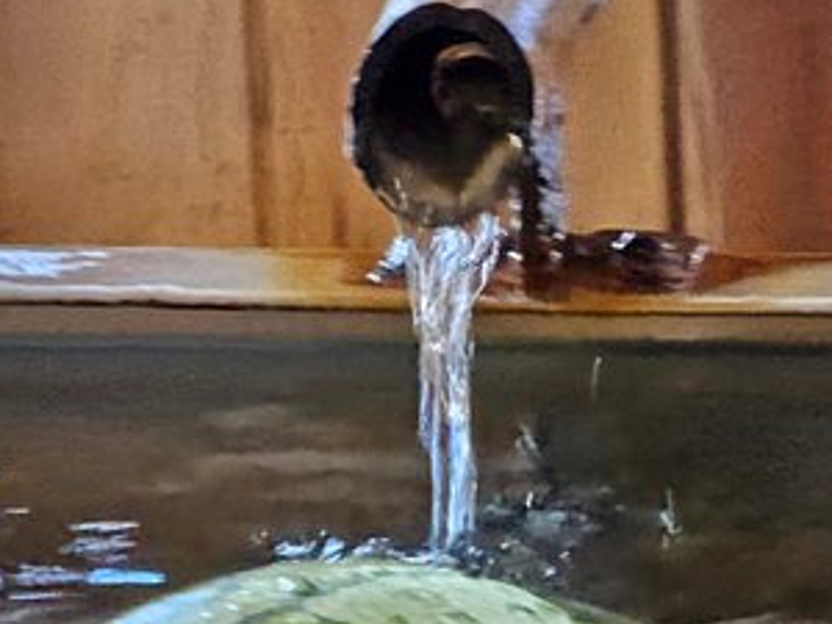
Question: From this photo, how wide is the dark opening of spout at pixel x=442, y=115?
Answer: 72mm

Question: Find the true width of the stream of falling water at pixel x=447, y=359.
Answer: 25mm

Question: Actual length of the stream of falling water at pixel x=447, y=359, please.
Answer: 147mm

